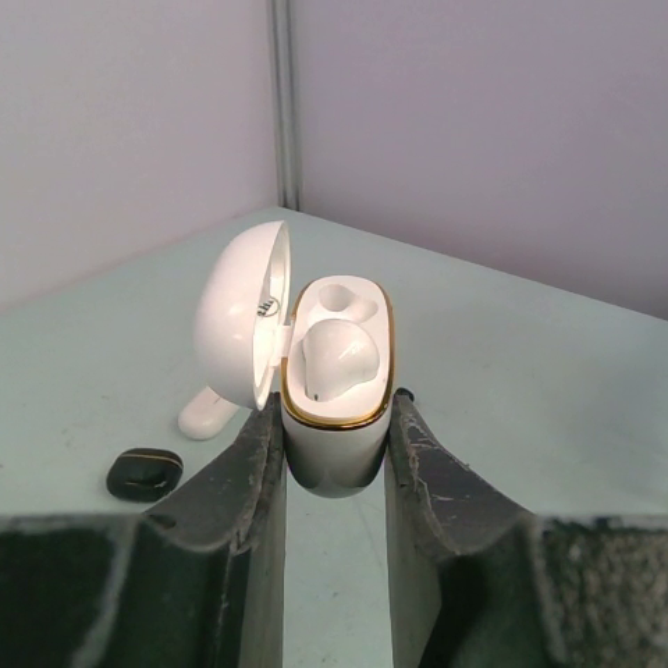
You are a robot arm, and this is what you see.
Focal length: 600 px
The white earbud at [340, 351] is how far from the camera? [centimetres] 11.3 cm
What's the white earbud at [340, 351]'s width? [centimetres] 1.4 cm
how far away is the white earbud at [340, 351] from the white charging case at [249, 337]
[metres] 0.017 m
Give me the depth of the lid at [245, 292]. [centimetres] 11.3 cm
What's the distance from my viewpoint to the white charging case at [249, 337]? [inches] 4.2 in
